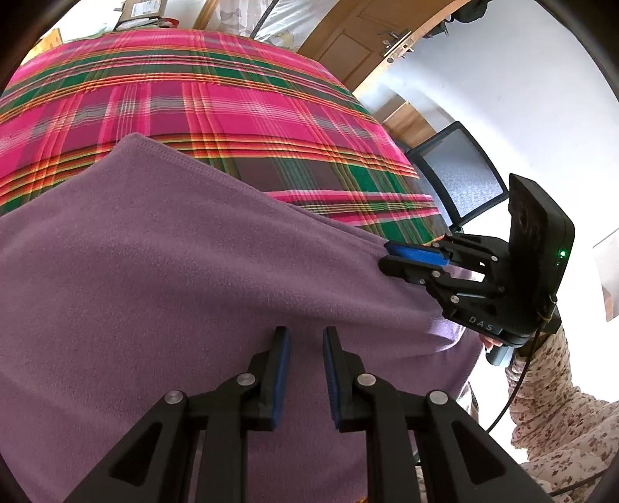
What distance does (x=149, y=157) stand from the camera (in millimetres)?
98

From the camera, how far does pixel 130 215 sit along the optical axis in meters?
0.090

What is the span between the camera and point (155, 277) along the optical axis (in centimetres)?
8.9

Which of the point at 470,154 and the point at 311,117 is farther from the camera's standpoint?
the point at 470,154

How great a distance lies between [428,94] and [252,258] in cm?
138.4

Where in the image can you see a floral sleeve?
(557, 387)

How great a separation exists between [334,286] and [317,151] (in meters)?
0.155

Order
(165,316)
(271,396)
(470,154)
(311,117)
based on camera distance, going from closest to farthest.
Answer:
(271,396) < (165,316) < (311,117) < (470,154)

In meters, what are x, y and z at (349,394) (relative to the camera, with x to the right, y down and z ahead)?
(0.014, 0.041, 0.071)

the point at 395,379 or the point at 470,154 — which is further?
the point at 470,154

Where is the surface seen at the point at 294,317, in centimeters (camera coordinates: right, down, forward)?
(-0.7, 2.5, 12.4)

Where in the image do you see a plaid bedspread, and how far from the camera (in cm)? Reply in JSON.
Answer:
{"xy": [232, 101], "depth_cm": 19.0}

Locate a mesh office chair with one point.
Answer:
(460, 178)

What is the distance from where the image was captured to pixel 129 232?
8.7 centimetres

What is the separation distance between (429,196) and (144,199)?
1.372 ft

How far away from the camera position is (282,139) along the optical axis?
0.202m

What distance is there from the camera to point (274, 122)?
20.9 centimetres

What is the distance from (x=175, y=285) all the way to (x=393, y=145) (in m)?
0.431

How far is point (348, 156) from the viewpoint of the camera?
256 mm

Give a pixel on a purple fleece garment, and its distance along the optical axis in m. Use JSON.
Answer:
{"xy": [174, 252], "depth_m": 0.097}

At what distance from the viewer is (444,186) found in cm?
93.6
